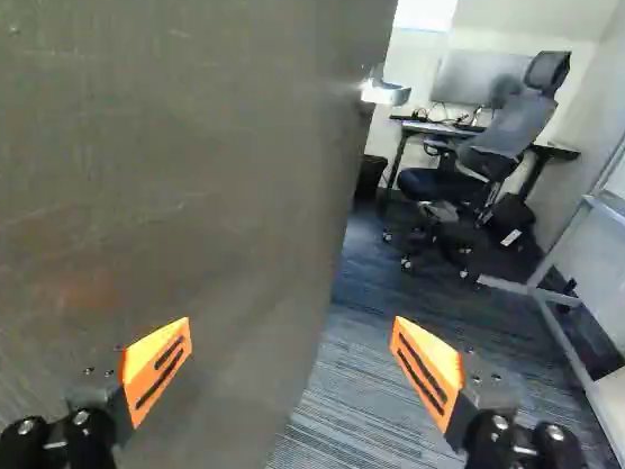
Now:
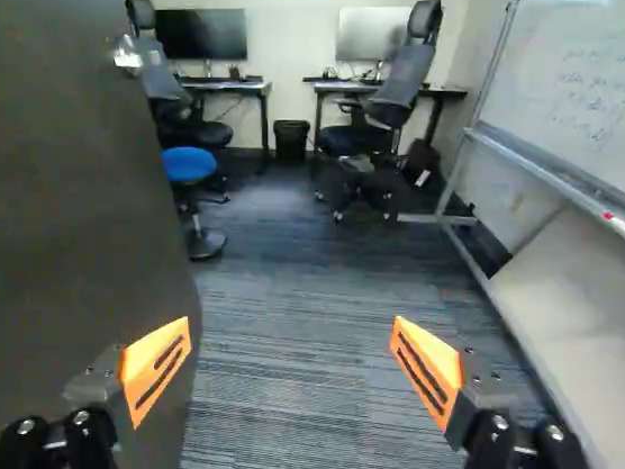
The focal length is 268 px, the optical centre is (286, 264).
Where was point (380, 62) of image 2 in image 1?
[480, 108]
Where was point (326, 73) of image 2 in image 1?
[416, 113]
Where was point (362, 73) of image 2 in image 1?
[457, 117]
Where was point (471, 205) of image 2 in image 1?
[572, 281]
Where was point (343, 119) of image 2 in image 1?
[428, 162]
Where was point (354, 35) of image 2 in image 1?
[456, 78]
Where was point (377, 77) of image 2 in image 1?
[472, 123]
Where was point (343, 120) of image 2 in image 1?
[428, 163]
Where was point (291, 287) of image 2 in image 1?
[344, 335]
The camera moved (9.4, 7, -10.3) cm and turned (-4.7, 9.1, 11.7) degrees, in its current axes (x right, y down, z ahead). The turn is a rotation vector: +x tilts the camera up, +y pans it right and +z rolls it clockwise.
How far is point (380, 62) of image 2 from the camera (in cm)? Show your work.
Match in image 1: (480, 108)
Lens distortion: small
Corrected for the turn = (480, 108) rotated by (4.7, -9.1, -11.7) degrees = (395, 61)
Parallax in x = 395 - 380 = 15 px
Pixels from centre = 395 - 286 = 109 px
Depth = (focal length * move right - pixels from centre * move ahead) / parallax = (268 * 9.4 - 109 * (-10.3)) / 15 = (2519.2 - (-1122.7)) / 15 = 3641.9 / 15 = 242.8 cm
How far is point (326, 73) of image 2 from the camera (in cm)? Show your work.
Match in image 1: (416, 113)
Lens distortion: small
Corrected for the turn = (416, 113) rotated by (4.7, -9.1, -11.7) degrees = (338, 72)
Parallax in x = 338 - 326 = 12 px
Pixels from centre = 338 - 286 = 52 px
Depth = (focal length * move right - pixels from centre * move ahead) / parallax = (268 * 9.4 - 52 * (-10.3)) / 12 = (2519.2 - (-535.6)) / 12 = 3054.8 / 12 = 254.6 cm
